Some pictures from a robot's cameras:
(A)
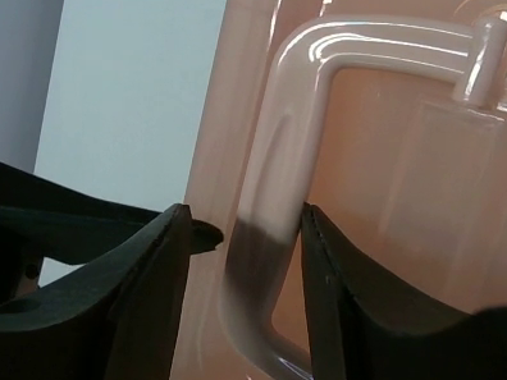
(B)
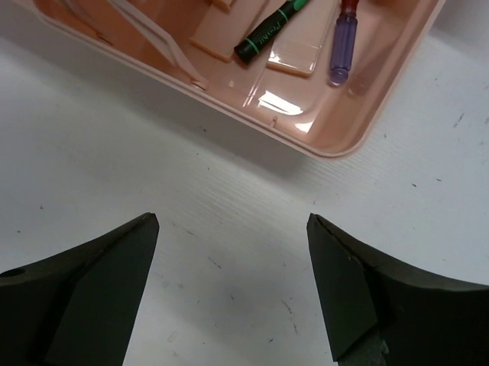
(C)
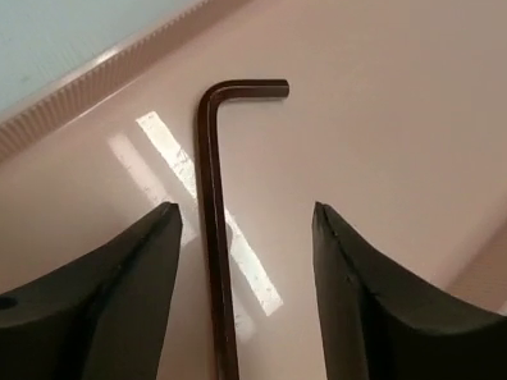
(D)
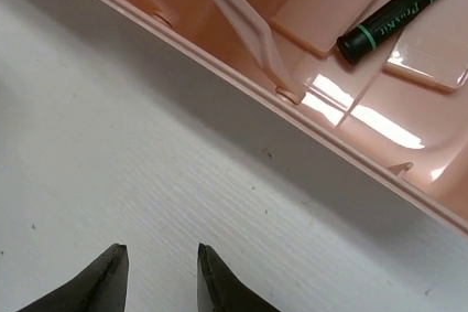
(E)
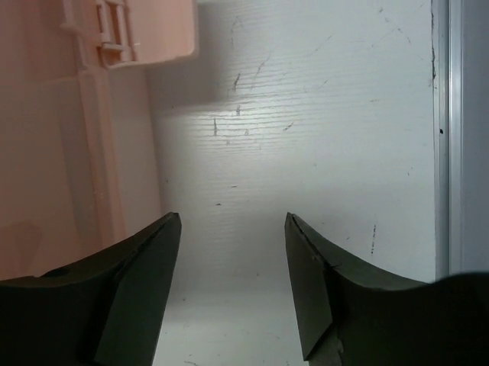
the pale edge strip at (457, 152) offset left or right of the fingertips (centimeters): 19.5 right
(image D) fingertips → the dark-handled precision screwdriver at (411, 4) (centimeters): 19.7
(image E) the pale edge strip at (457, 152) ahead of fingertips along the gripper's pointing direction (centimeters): 11.0
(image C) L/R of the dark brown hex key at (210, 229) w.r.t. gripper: left
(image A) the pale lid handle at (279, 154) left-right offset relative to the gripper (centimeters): 1.0 right
